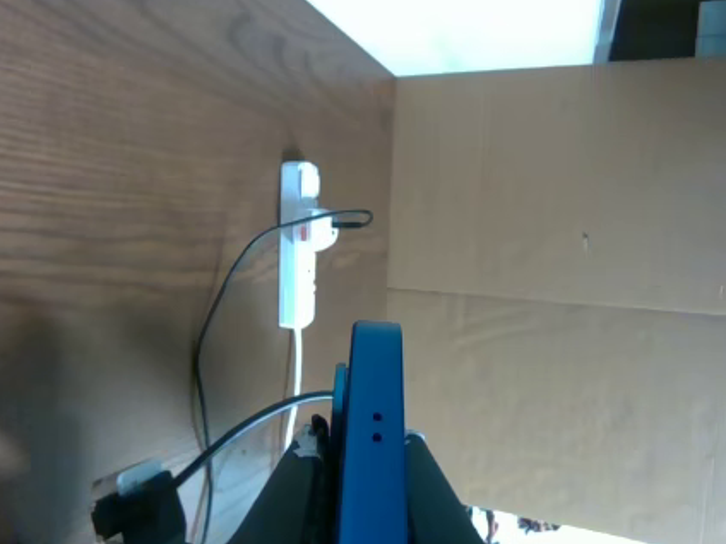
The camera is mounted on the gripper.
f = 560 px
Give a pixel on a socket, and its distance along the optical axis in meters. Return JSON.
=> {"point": [298, 248], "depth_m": 0.678}
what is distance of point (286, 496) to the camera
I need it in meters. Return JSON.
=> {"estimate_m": 0.071}
